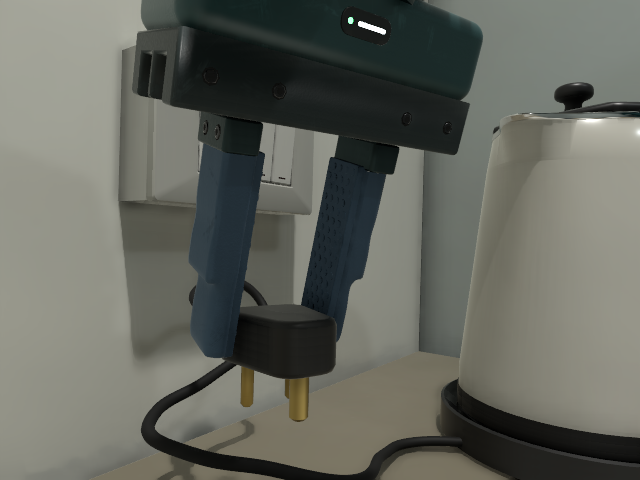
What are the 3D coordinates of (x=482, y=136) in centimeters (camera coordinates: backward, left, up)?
(-60.0, -19.9, 12.7)

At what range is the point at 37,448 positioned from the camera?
0.264 m

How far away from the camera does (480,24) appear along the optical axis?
23.77 inches

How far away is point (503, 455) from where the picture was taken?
28.3 centimetres

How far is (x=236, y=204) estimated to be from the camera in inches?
6.25

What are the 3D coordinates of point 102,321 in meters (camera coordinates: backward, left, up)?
(-0.292, 0.130, -0.049)

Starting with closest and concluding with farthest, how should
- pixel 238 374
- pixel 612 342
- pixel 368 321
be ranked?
pixel 612 342 < pixel 238 374 < pixel 368 321

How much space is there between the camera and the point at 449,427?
1.077 feet

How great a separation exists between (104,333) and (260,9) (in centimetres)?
23.0

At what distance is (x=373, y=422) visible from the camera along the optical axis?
1.184ft

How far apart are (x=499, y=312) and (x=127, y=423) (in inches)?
9.58

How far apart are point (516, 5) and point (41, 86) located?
533mm

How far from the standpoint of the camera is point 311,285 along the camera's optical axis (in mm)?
205

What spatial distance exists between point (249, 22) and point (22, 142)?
0.605 ft

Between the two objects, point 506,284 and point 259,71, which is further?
point 506,284

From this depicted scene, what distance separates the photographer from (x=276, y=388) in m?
0.420

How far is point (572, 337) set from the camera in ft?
0.902

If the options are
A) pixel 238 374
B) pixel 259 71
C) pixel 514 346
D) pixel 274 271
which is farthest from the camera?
pixel 274 271

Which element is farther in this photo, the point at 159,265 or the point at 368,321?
the point at 368,321

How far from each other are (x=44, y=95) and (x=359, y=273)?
0.651 ft

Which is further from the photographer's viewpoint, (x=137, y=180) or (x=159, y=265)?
(x=159, y=265)

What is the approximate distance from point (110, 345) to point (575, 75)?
53.6 cm

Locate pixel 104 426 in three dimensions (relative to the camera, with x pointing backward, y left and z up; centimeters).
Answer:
(-29.4, 13.0, -11.2)
